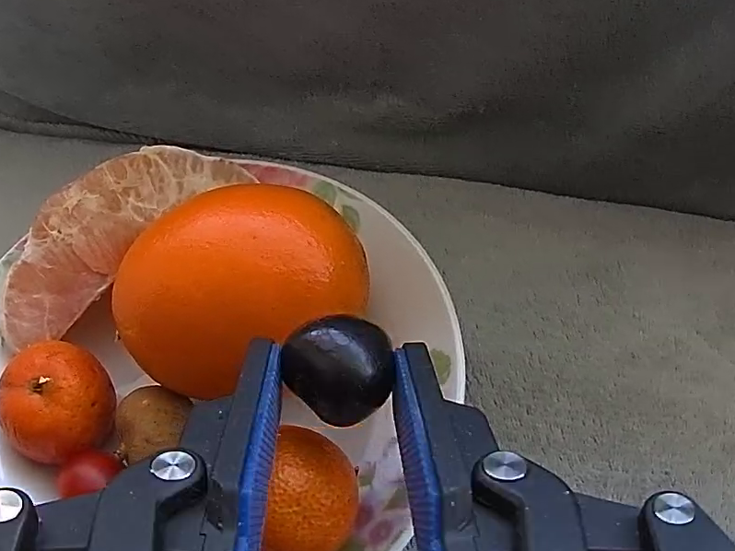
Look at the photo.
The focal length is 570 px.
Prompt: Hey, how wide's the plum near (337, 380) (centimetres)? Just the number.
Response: 2.3

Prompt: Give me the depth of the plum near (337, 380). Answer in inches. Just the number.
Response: 4.5

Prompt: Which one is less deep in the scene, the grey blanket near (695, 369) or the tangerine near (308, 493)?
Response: tangerine

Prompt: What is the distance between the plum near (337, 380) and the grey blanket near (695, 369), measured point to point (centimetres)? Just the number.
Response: 13.7

